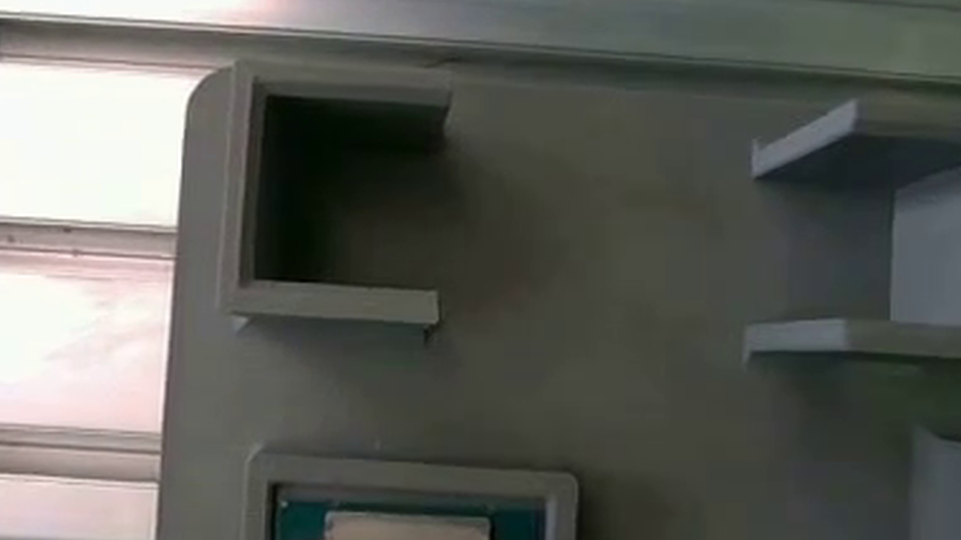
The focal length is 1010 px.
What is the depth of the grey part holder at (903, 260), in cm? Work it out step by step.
Real size: about 3.6 cm
Opposite edges: (901, 357), (906, 122)
Size in the image = sqrt((906 - 901)^2 + (357 - 122)^2) = 235 px
Depth = focal length * real size / size in the image = 1010 * 3.6 / 235 = 15.5 cm
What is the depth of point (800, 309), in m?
0.188
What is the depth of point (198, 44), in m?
0.197
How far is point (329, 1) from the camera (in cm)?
19.6
